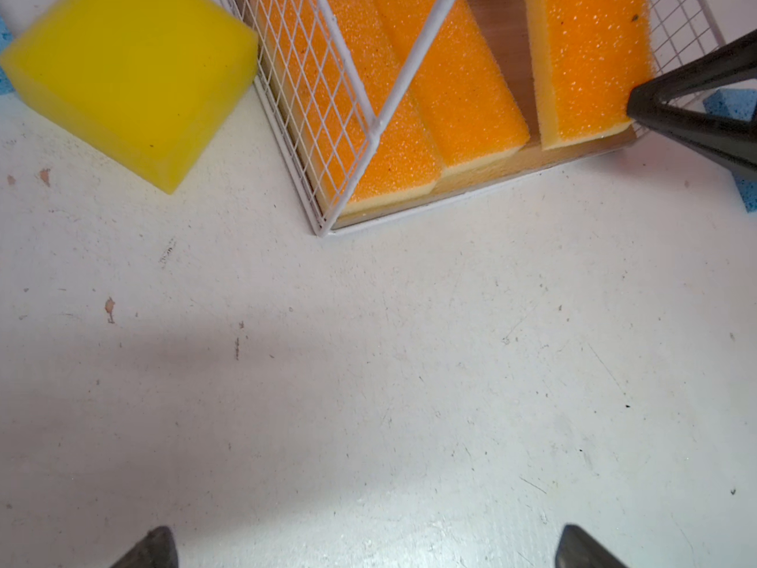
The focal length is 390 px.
With the camera looking straight north, which compass direction, west or east, leads from the orange rectangular foam sponge at pixel column 590, row 30 toward the yellow sponge at pixel column 136, row 66? west
Suppose a hand presses on the camera-view right side of the yellow sponge at pixel column 136, row 66 and shoves it sideways; will the yellow sponge at pixel column 136, row 66 go away from the gripper or toward the gripper? away from the gripper
